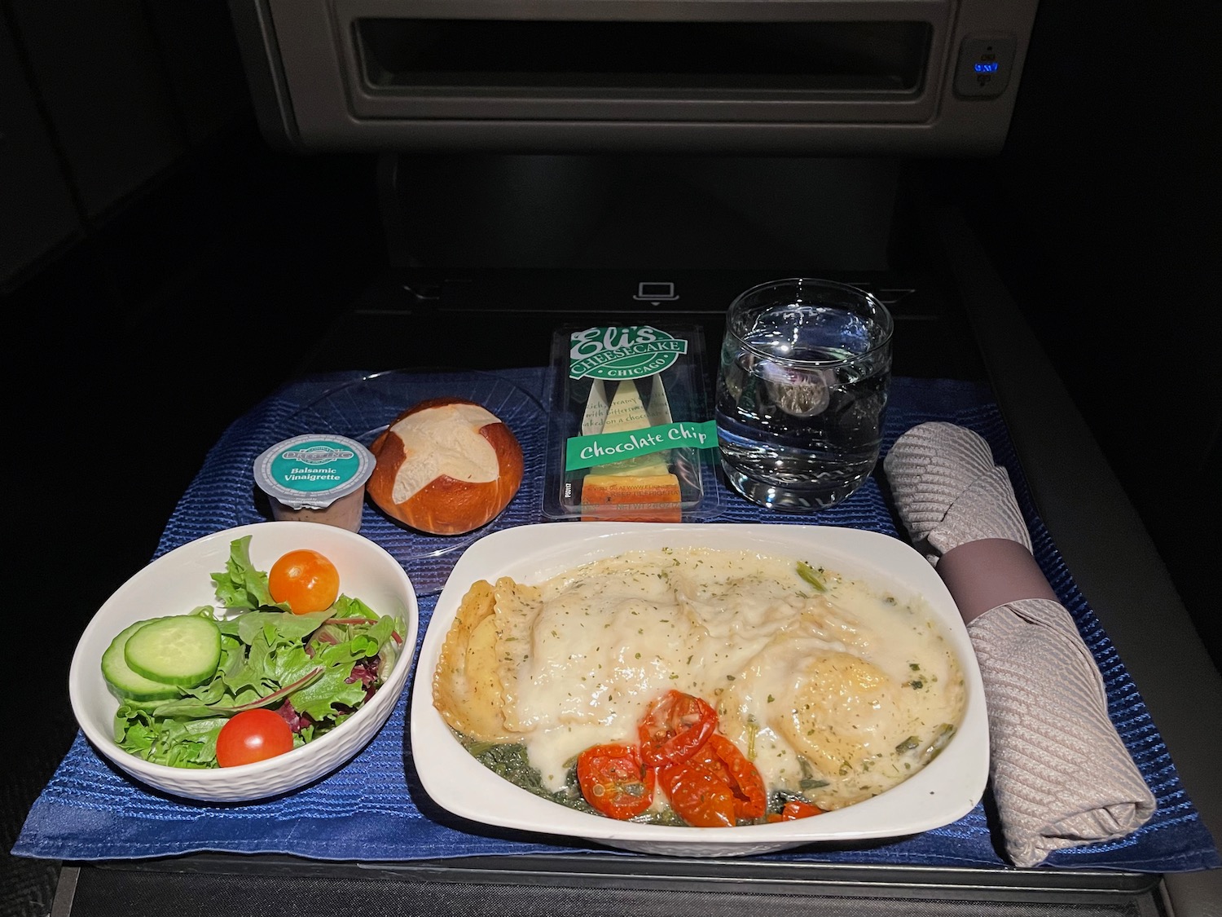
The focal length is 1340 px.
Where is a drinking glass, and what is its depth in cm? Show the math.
Position in the image: (802, 393)
Opposite edges: (787, 510), (816, 280)
Span in pixels = √((816 − 787)² + (510 − 280)²) = 232 px
Real span ≈ 10.4 cm
Distance = focal length × real span ÷ span in pixels = 1340 × 10.4 ÷ 232 = 60.1 cm
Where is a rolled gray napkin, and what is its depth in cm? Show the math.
Position in the image: (1018, 650)
Opposite edges: (930, 425), (1095, 840)
Span in pixels = √((1095 − 930)² + (840 − 425)²) = 447 px
Real span ≈ 16.7 cm
Distance = focal length × real span ÷ span in pixels = 1340 × 16.7 ÷ 447 = 50.1 cm
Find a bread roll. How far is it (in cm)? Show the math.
Position in the image: (445, 466)
Opposite edges: (369, 478), (520, 455)
Span in pixels = √((520 − 369)² + (478 − 455)²) = 153 px
Real span ≈ 6.8 cm
Distance = focal length × real span ÷ span in pixels = 1340 × 6.8 ÷ 153 = 59.6 cm
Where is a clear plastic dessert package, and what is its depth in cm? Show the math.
Position in the image: (630, 427)
Opposite edges: (618, 327), (640, 520)
Span in pixels = √((640 − 618)² + (520 − 327)²) = 194 px
Real span ≈ 9.1 cm
Distance = focal length × real span ÷ span in pixels = 1340 × 9.1 ÷ 194 = 62.9 cm
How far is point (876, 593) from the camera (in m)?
0.530
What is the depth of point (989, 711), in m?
0.491
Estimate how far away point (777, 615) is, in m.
0.515
